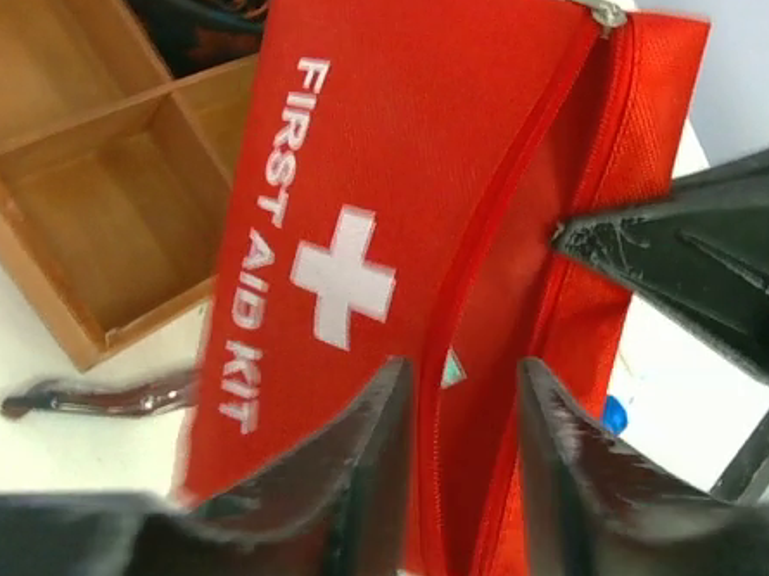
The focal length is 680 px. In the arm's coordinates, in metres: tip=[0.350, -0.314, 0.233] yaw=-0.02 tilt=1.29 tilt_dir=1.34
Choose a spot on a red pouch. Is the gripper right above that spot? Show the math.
Red pouch: pixel (436, 116)
Going straight down, the gripper lands at: (192, 450)
Error right in the image ≈ 0.003 m
Error up in the image ≈ 0.075 m
Image right, in the arm's axes = (cos(yaw), sin(yaw)) = (cos(-0.02), sin(-0.02)) = (1.000, -0.020)
Image up, in the arm's axes = (-sin(yaw), cos(yaw)) = (0.020, 1.000)
Move = error right × image right + error up × image up = 0.003 × (1.000, -0.020) + 0.075 × (0.020, 1.000) = (0.005, 0.075) m
Goal = tip + move = (0.350, -0.314) + (0.005, 0.075) = (0.355, -0.239) m
Length of the move = √(0.005² + 0.075²) = 0.075 m
Lined up (within 0.02 m)? 0.075 ≥ 0.02, so no
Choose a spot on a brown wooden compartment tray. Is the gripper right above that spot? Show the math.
Brown wooden compartment tray: pixel (83, 160)
Going straight down, the gripper lands at: (192, 450)
Error right in the image ≈ -0.068 m
Error up in the image ≈ 0.128 m
Image right, in the arm's axes = (cos(yaw), sin(yaw)) = (cos(-0.02), sin(-0.02)) = (1.000, -0.020)
Image up, in the arm's axes = (-sin(yaw), cos(yaw)) = (0.020, 1.000)
Move = error right × image right + error up × image up = -0.068 × (1.000, -0.020) + 0.128 × (0.020, 1.000) = (-0.065, 0.129) m
Goal = tip + move = (0.350, -0.314) + (-0.065, 0.129) = (0.285, -0.185) m
Length of the move = √((-0.065)² + 0.129²) = 0.144 m
Lined up (within 0.02 m)? 0.144 ≥ 0.02, so no
